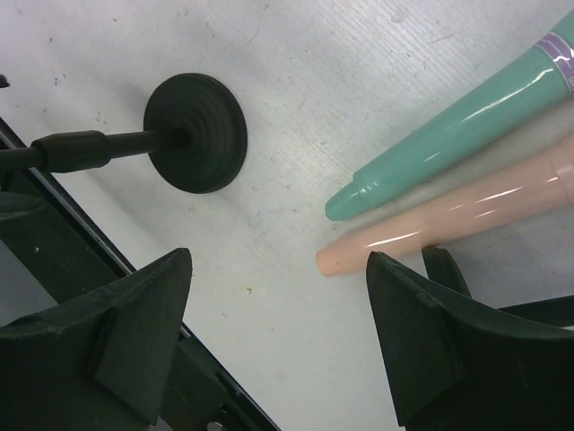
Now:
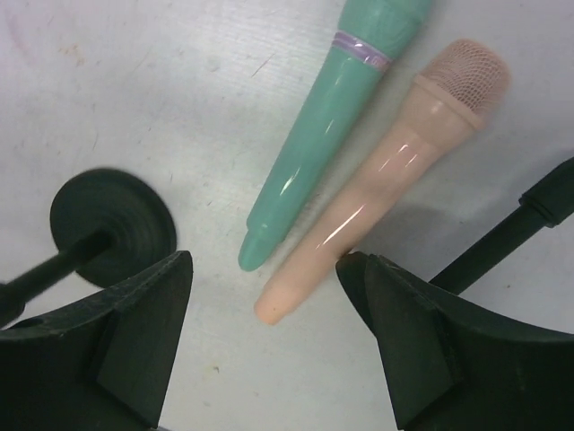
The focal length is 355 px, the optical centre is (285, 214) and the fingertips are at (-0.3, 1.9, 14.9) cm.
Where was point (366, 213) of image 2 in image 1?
[471, 219]
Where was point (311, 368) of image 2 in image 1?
[334, 331]
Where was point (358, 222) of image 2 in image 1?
[458, 224]
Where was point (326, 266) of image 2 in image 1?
[409, 248]
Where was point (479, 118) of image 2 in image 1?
out of view
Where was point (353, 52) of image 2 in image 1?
[559, 64]
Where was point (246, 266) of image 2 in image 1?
[331, 213]
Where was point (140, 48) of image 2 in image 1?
out of view
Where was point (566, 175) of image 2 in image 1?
out of view
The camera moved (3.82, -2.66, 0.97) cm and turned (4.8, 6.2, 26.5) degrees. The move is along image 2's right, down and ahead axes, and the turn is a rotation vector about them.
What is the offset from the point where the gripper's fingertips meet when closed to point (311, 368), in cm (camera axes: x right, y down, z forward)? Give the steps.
Same point in image 1: (334, 331)
Lens distortion: small
Without the rotation = (334, 331) rotated by (-4.8, -6.2, -26.5) degrees = (352, 335)
Disparity in x = 352 - 311 = 41 px
Pixels from centre = 352 - 285 = 67 px
Depth = (focal length · move right - pixels from centre · move ahead) / disparity = (355 · 3.82 - 67 · 0.97) / 41 = (1356.1 - 64.99) / 41 = 1291.11 / 41 = 31.5 cm
Right of the camera ≈ 2.4 cm
Down from the camera ≈ 13.8 cm
Offset = (right, down, depth) - fingertips = (2.4, 13.8, 31.5) - (-0.3, 1.9, 14.9) = (2.7, 11.9, 16.6) cm
Between the fingers? no
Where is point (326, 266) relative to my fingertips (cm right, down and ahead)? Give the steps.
Same point in image 1: (409, 248)
Lens distortion: small
Without the rotation = (409, 248) rotated by (-4.8, -6.2, -26.5) degrees = (378, 227)
Disparity in x = 378 - 326 = 52 px
Pixels from centre = 378 - 285 = 93 px
Depth = (focal length · move right - pixels from centre · move ahead) / disparity = (355 · 3.82 - 93 · 0.97) / 52 = (1356.1 - 90.21) / 52 = 1265.89 / 52 = 24.3 cm
Right of the camera = (x - centre x) · depth / focal length = (326 - 285) · 24.3 / 355 = 2.8 cm
Down from the camera = (y - centre y) · depth / focal length = (266 - 214) · 24.3 / 355 = 3.6 cm
Offset = (right, down, depth) - fingertips = (2.8, 3.6, 24.3) - (-0.3, 1.9, 14.9) = (3.1, 1.7, 9.4) cm
Between the fingers? no
